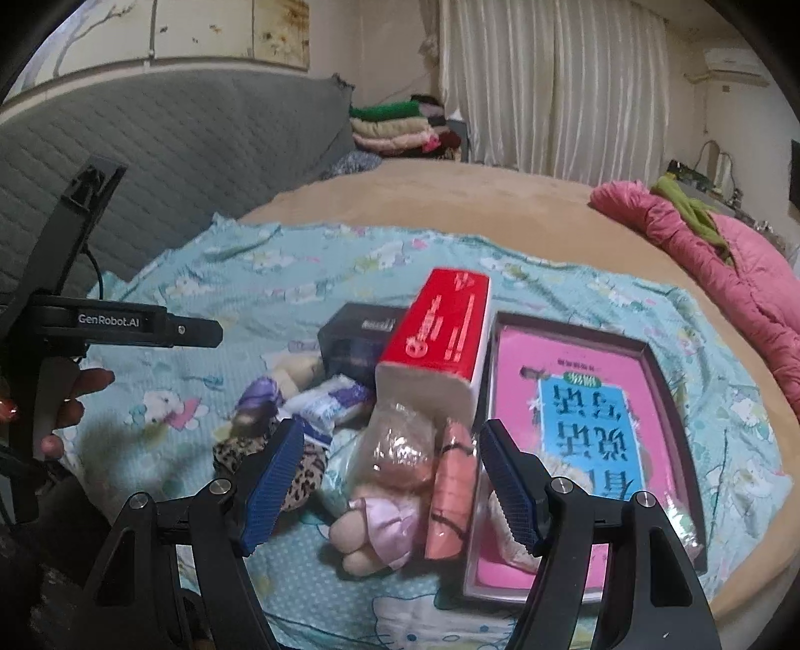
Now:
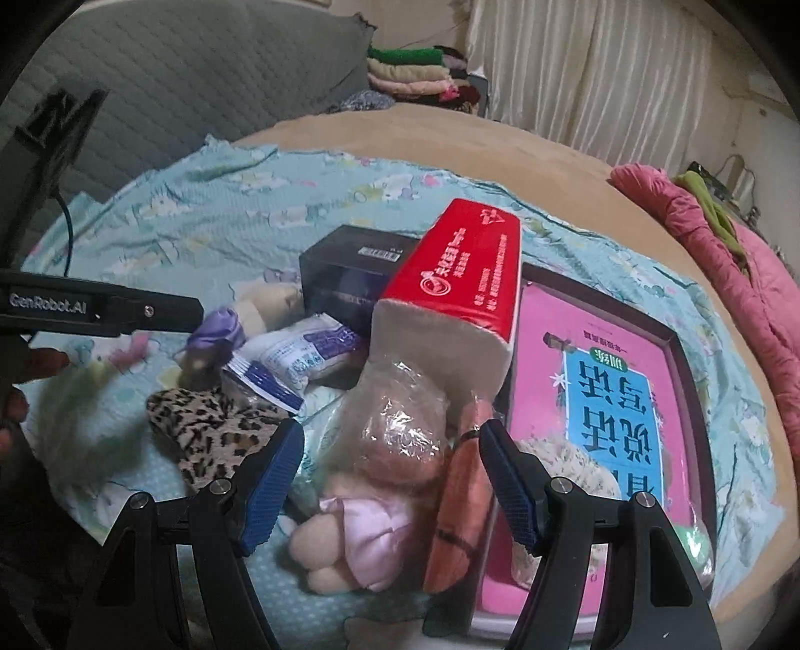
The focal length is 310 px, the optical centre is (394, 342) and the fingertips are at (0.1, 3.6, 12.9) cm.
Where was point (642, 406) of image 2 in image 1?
[616, 414]
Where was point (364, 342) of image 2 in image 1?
[372, 394]
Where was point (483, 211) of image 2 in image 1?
[457, 276]
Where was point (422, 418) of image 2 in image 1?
[415, 440]
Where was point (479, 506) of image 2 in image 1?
[461, 497]
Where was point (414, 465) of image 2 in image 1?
[411, 471]
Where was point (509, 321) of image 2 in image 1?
[472, 367]
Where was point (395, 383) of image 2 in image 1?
[394, 418]
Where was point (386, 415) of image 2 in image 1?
[389, 439]
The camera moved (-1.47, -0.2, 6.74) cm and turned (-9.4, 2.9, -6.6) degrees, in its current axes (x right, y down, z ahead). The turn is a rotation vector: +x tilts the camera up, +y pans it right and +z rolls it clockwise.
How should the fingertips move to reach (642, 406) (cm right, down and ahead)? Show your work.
Same point in image 1: (616, 414)
Lens distortion: too large to triangulate
Depth ≈ 21.1 cm
Right of the camera ≈ 22.7 cm
Down from the camera ≈ 5.9 cm
Offset = (right, down, depth) − fingertips = (22.7, 5.9, 21.1) − (0.1, 3.6, 12.9) = (22.6, 2.3, 8.2) cm
Between the fingers? no
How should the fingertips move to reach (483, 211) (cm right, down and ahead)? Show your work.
Same point in image 1: (457, 276)
Lens distortion: too large to triangulate
Depth ≈ 23.9 cm
Right of the camera ≈ 7.5 cm
Down from the camera ≈ -11.1 cm
Offset = (right, down, depth) − fingertips = (7.5, -11.1, 23.9) − (0.1, 3.6, 12.9) = (7.4, -14.7, 11.0) cm
Between the fingers? no
